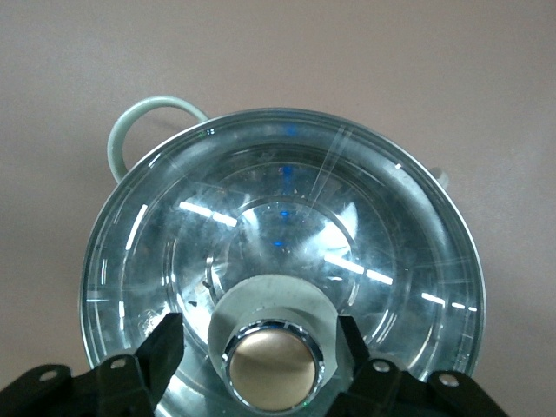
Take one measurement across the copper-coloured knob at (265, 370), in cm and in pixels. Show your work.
Real size ≈ 3.7 cm
Opposite edges: (228, 370), (315, 370)
Apparent size = 315 − 228 = 87 px
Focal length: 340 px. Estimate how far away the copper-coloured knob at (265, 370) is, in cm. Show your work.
Depth = focal length × real size / apparent size = 340 × 3.7 / 87 = 14.5 cm
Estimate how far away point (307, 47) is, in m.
0.315
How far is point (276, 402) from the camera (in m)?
0.142
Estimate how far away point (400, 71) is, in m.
0.314
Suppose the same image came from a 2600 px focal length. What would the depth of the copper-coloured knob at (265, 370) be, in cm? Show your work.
Depth = focal length × real size / apparent size = 2600 × 3.7 / 87 = 110.6 cm
